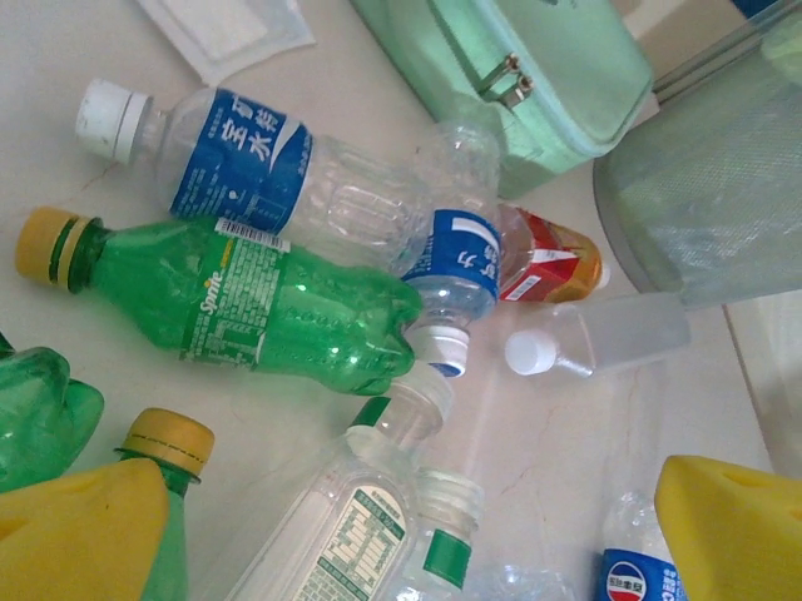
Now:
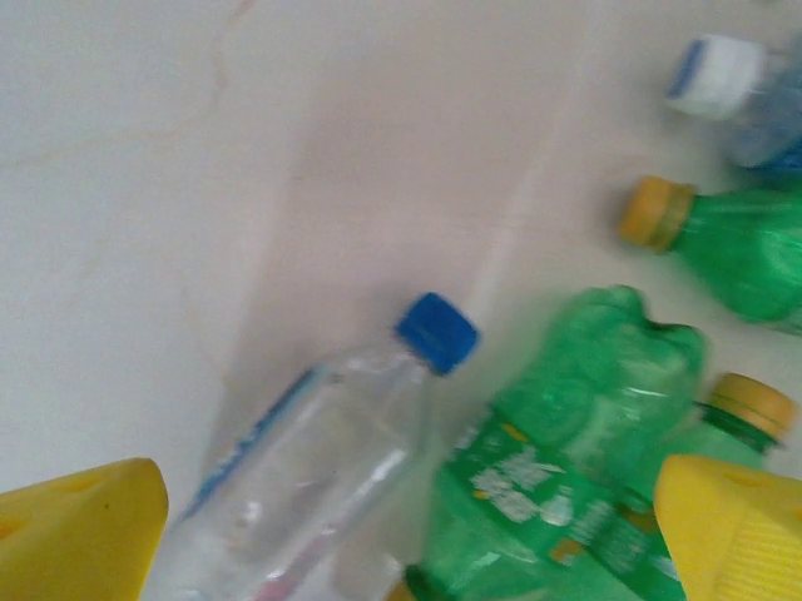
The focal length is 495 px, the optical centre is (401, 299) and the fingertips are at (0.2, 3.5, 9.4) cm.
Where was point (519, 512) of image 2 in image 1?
out of view
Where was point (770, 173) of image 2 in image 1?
[177, 212]
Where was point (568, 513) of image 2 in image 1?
out of view
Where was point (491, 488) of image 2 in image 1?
out of view
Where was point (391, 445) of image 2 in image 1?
out of view
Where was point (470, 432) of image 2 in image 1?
out of view
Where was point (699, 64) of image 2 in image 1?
[85, 100]
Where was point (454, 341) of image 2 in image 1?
out of view
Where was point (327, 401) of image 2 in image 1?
out of view
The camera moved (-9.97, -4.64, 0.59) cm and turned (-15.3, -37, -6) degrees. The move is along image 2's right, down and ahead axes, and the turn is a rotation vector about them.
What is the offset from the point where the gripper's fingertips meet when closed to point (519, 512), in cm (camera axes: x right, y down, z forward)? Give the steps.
In image 1: out of view, so can't triangulate
Depth by eye ~ 16.8 cm
Right of the camera = (x - centre x) * depth / focal length = (519 - 401) * 16.8 / 495 = 4.0 cm
Down from the camera = (y - centre y) * depth / focal length = (512 - 299) * 16.8 / 495 = 7.2 cm
Offset = (right, down, depth) - fingertips = (4.0, 7.2, 16.8) - (0.2, 3.5, 9.4) = (3.8, 3.7, 7.4) cm
Is that point where the fingertips would close? no
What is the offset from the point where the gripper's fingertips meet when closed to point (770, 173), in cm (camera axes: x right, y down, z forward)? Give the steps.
In image 1: (177, 212)
Lens distortion: small
Without the rotation = (177, 212) rotated by (15.3, 37, 6) degrees = (527, 65)
Shift in x = 527 - 770 = -243 px
Pixels from centre = 527 - 401 = 126 px
Depth = (focal length * move right - pixels from centre * move ahead) / shift = (495 * (-9.97) - 126 * 0.59) / (-243) = (-4935.15 - 74.34) / (-243) = -5009.49 / (-243) = 20.6 cm
Right of the camera ~ 15.6 cm
Down from the camera ~ -5.3 cm
Offset = (right, down, depth) - fingertips = (15.6, -5.3, 20.6) - (0.2, 3.5, 9.4) = (15.4, -8.8, 11.2) cm
Is that point where the fingertips would close? no
